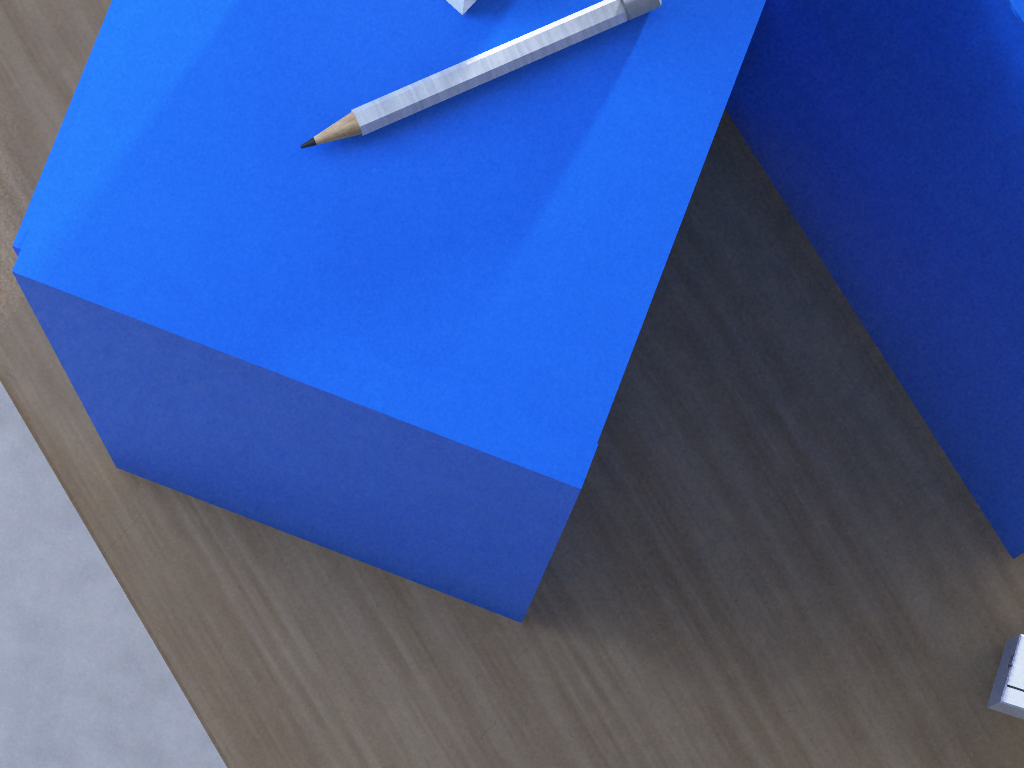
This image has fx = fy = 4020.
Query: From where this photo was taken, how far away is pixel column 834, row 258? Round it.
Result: Approximately 2.1m.
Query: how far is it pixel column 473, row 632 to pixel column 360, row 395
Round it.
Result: Approximately 0.6m.
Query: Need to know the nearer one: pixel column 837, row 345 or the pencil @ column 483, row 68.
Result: The pencil @ column 483, row 68.
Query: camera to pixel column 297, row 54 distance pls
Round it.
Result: Approximately 1.5m.
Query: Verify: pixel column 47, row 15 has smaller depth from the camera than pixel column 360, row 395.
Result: No.
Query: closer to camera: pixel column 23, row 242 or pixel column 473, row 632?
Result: Pixel column 23, row 242.
